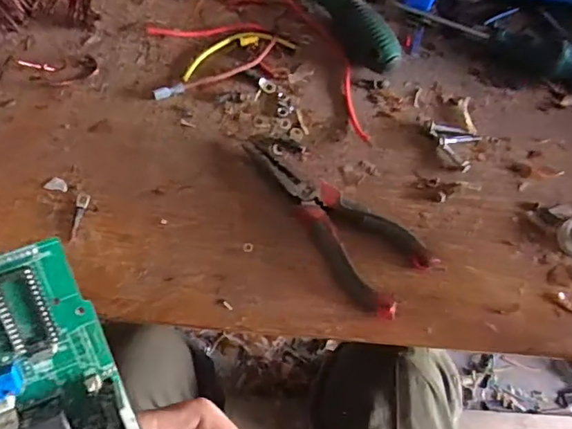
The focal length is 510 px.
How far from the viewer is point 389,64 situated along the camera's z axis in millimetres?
390

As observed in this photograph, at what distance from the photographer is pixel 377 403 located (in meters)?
0.458

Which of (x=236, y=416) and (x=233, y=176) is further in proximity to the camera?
(x=236, y=416)

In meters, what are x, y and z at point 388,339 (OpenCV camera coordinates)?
(0.066, 0.080, 0.328)

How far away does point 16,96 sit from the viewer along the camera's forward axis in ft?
1.249

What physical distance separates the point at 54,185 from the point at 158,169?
0.239 feet

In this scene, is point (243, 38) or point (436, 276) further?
point (243, 38)

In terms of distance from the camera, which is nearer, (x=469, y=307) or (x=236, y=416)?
(x=469, y=307)

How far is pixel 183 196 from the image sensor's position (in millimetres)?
360

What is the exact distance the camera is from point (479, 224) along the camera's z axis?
0.370 m

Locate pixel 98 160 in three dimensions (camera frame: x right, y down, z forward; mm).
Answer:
(-135, -38, 366)

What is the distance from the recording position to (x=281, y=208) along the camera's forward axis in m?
0.353

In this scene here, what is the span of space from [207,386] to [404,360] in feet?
0.658

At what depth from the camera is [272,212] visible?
1.158ft

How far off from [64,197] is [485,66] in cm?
34.3

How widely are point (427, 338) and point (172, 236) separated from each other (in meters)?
0.183

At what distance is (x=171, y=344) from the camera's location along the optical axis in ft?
1.624

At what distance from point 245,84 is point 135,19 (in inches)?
4.35

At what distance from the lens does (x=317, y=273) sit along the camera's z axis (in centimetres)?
33.4

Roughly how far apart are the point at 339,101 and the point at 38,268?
0.264 meters

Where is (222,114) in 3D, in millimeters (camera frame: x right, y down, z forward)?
(-48, -76, 390)

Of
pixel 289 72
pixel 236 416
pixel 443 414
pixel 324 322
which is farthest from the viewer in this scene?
pixel 236 416

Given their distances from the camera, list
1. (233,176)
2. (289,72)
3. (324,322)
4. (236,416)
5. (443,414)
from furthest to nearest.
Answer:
(236,416)
(443,414)
(289,72)
(233,176)
(324,322)
